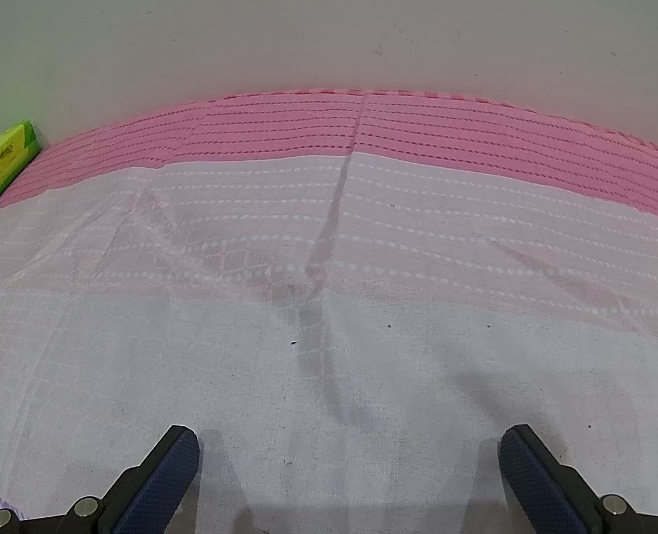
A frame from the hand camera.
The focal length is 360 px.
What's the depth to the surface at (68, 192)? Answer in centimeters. 25.3 cm
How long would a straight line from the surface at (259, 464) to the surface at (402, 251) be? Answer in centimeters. 10.9 cm
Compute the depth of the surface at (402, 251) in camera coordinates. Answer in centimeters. 16.2 cm
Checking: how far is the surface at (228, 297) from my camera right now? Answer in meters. 0.149 m
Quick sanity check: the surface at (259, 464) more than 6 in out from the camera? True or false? False
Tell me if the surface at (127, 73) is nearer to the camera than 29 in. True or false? True
